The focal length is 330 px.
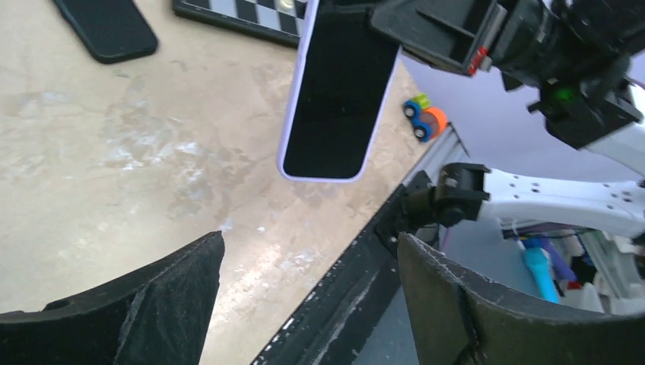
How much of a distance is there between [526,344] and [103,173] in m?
0.38

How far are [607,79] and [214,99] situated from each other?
1.354ft

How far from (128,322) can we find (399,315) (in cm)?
50.1

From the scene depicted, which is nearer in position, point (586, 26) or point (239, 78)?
point (586, 26)

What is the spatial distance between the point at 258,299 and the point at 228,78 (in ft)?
0.96

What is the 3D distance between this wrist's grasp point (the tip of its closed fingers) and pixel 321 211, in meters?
0.34

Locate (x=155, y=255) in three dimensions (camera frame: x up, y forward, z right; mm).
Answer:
(-72, 336, -178)

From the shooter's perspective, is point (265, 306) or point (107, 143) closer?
point (107, 143)

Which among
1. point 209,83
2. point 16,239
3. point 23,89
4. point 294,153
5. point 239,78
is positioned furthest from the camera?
point 239,78

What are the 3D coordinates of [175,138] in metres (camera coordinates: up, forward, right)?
(0.055, 0.379, -0.177)

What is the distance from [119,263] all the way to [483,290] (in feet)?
1.11

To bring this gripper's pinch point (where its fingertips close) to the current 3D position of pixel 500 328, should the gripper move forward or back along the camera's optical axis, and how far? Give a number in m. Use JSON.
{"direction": "back", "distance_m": 0.085}

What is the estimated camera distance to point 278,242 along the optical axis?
1.401 feet

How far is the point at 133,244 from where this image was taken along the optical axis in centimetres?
32.6

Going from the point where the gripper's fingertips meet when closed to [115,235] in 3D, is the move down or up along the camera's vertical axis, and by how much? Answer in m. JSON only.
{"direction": "down", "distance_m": 0.025}

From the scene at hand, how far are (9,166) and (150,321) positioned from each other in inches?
12.21

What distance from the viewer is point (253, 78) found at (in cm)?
47.0

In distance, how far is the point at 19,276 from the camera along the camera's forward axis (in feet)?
0.89

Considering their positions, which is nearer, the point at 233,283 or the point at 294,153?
the point at 294,153

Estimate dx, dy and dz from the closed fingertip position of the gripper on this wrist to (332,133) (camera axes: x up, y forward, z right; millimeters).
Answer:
(63, 93, 12)

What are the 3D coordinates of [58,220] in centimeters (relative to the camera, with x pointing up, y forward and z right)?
(-3.2, 29.5, -24.6)

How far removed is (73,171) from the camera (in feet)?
1.02

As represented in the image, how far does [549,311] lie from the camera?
0.07 metres

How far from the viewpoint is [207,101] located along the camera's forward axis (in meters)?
0.41

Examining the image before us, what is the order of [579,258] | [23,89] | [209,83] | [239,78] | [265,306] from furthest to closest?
[579,258]
[239,78]
[209,83]
[265,306]
[23,89]

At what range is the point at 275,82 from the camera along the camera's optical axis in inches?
19.42

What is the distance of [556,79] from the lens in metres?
0.29
